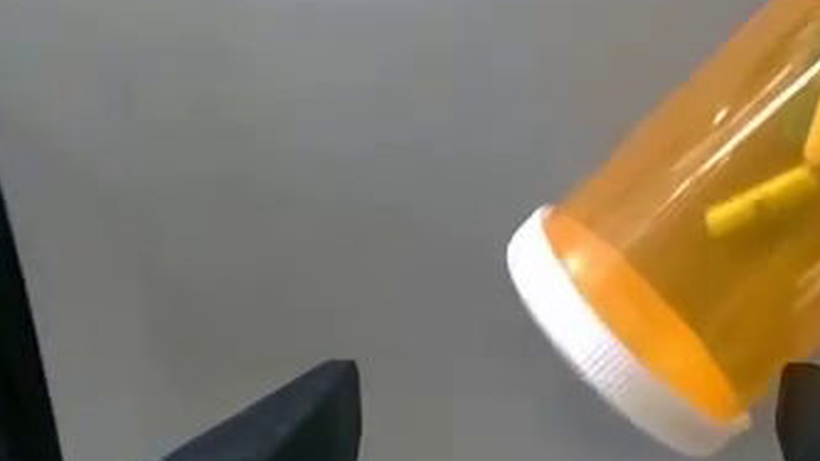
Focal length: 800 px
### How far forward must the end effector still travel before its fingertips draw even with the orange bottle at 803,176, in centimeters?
0.7 cm.

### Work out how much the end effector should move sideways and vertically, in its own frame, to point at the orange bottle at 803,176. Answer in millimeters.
Right by 31 mm; up by 29 mm.

